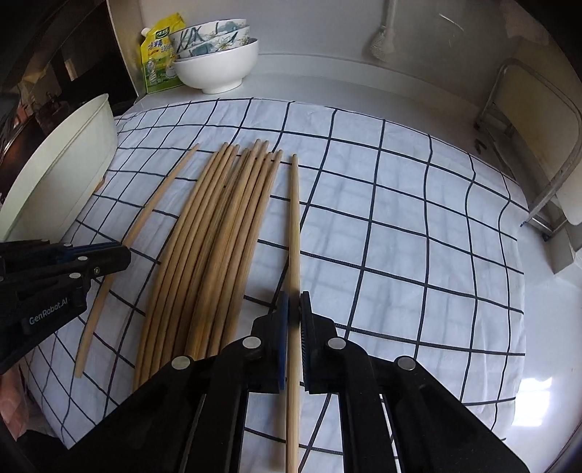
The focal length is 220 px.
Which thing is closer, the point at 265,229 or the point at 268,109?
the point at 265,229

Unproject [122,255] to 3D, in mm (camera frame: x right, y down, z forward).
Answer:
(-120, 5, 125)

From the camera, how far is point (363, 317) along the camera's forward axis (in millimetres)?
126

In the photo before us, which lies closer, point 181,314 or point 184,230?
point 181,314

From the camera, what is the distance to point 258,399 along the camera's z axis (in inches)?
4.14

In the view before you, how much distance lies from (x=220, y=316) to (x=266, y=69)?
401mm

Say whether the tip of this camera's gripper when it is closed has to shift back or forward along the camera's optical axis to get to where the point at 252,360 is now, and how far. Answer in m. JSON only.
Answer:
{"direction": "back", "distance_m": 0.062}

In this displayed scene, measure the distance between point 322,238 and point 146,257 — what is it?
0.437 ft

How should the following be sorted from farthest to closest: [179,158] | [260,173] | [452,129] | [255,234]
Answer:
[452,129] → [179,158] → [260,173] → [255,234]

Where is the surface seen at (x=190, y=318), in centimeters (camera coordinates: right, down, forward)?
(-6.3, 4.3, 12.4)

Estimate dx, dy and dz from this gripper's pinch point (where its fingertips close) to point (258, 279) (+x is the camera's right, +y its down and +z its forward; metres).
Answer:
(-0.022, -0.017, 0.010)

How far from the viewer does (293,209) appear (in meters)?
0.159

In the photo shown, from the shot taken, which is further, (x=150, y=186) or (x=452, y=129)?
(x=452, y=129)

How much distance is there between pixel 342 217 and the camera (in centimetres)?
15.8

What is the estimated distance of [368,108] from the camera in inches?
9.62

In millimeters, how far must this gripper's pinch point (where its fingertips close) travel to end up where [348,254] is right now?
51

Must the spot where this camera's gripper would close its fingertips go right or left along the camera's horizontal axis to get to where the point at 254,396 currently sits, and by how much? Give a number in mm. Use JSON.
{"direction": "left", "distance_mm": 23}

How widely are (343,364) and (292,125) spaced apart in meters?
0.205

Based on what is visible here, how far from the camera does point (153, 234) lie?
0.155 m

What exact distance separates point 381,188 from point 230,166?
0.129 meters

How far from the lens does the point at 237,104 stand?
0.685 ft

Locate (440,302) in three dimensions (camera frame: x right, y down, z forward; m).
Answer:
(0.101, 0.037, 0.125)

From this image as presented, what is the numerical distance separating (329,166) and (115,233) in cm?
20.4

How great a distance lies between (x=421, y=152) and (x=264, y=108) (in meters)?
0.160

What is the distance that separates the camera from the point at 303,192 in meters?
0.169

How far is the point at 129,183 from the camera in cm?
18.6

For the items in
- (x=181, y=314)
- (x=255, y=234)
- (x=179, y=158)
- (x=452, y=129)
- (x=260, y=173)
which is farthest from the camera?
(x=452, y=129)
